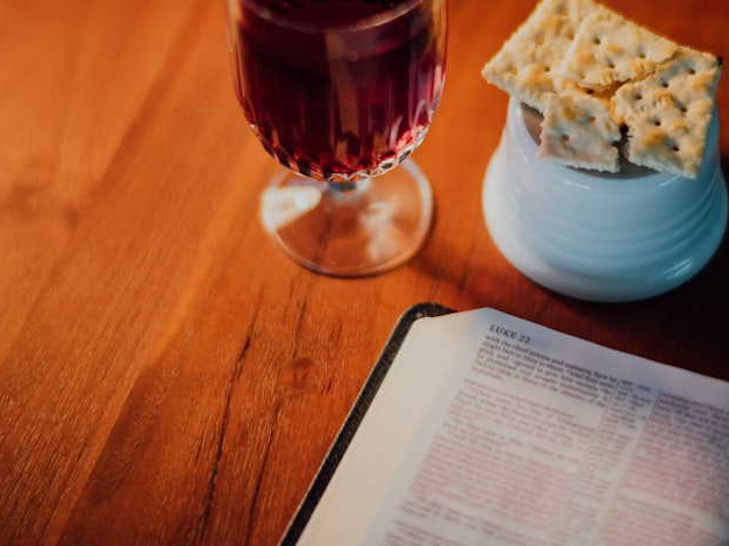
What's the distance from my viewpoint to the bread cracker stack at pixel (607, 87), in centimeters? around 58.2 cm
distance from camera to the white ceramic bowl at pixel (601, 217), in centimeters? around 58.3 cm
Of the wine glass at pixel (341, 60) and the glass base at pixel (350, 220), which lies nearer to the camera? the wine glass
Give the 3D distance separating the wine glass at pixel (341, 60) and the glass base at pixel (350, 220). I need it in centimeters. around 10.8 cm
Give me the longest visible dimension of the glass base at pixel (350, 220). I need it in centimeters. around 6.0 cm
